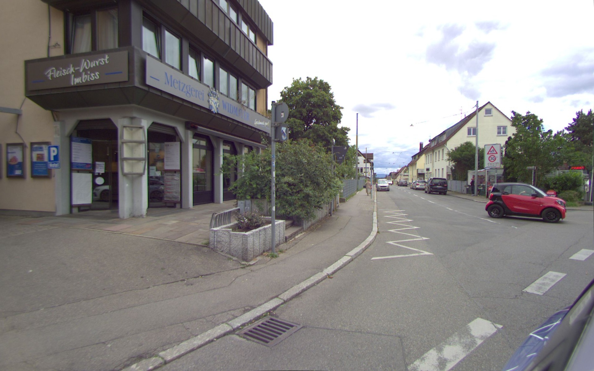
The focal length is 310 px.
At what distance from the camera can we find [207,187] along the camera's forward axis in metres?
11.7

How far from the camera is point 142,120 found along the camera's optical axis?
7.73m

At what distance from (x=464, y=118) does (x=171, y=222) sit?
51.1 metres

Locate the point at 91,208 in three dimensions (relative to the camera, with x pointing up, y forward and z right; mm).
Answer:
(-756, 8964, -5879)

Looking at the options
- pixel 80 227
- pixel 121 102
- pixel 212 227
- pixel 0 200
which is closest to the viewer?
pixel 212 227

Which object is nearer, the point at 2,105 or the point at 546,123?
the point at 2,105

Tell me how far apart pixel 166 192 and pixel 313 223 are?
485cm

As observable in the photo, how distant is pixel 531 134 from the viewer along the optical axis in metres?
24.0

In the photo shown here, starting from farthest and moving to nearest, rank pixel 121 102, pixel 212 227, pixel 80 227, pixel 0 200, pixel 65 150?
pixel 0 200, pixel 65 150, pixel 121 102, pixel 80 227, pixel 212 227

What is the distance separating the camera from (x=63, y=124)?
8.17 meters

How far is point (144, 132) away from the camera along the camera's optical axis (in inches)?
377

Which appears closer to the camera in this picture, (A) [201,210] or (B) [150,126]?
(B) [150,126]

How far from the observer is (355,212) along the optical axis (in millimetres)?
14011

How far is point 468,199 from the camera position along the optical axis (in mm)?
24108

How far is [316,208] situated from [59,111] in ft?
26.1

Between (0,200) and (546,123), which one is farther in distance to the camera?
(546,123)

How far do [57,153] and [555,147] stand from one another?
30786 mm

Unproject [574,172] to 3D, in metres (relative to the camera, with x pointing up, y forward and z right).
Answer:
(0.69, 24.51, 22.45)

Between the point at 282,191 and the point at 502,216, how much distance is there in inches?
423

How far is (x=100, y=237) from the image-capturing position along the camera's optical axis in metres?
5.76

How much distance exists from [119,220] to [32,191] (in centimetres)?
379

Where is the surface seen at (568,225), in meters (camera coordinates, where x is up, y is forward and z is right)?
(-1.50, 10.92, 9.79)

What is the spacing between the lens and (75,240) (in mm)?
5578
